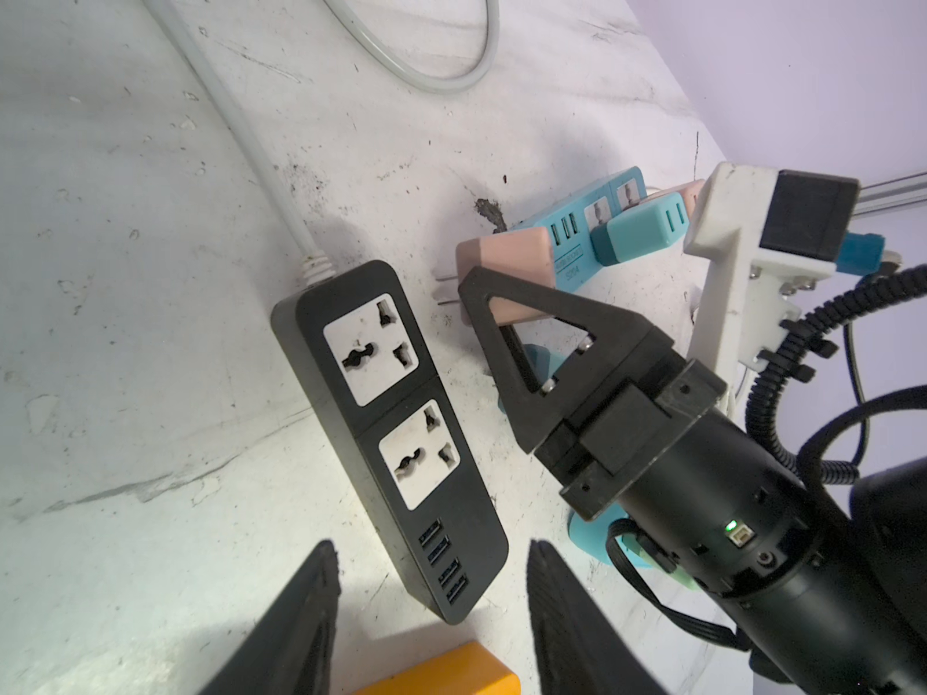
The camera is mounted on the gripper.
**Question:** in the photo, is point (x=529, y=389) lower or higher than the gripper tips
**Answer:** Higher

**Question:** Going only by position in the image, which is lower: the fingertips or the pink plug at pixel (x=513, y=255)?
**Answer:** The fingertips

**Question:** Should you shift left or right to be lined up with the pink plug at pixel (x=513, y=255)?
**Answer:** Right

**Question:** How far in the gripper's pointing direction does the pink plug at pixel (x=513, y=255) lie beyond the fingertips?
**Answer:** Around 0.127 m

